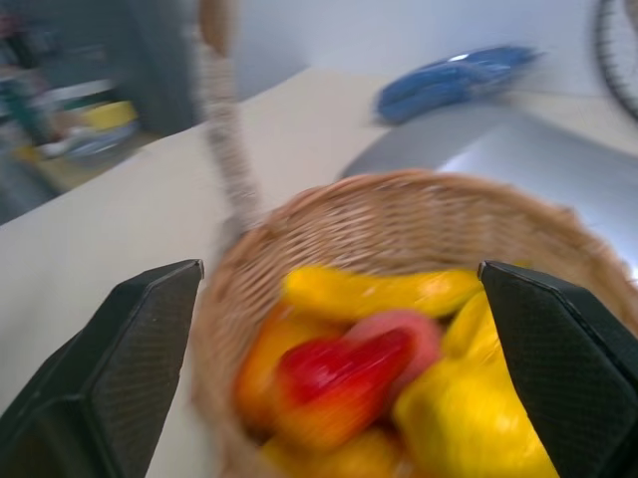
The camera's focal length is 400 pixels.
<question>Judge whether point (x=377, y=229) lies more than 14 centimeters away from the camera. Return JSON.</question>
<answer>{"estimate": true}</answer>
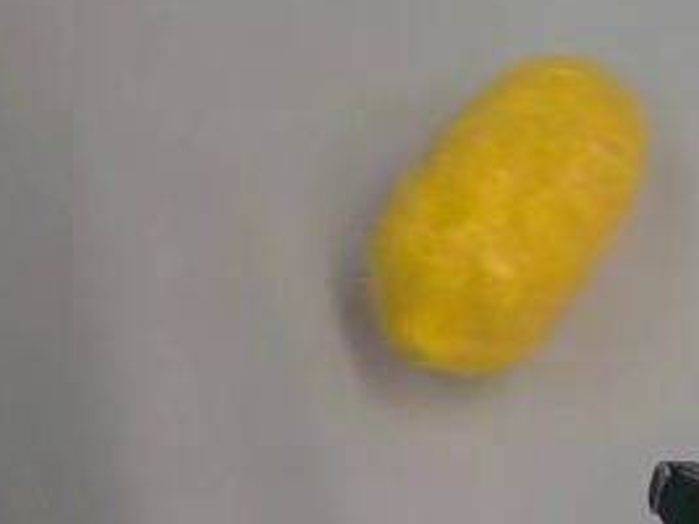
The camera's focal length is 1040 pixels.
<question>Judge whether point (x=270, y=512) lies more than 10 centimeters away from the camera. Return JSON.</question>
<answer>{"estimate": true}</answer>
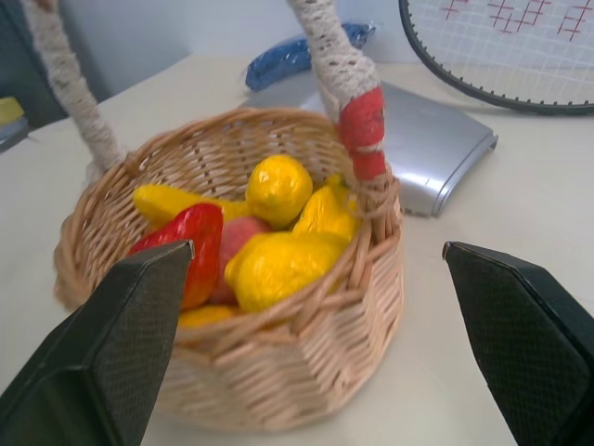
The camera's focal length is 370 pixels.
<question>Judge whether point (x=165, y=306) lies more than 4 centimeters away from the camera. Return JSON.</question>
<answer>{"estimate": true}</answer>
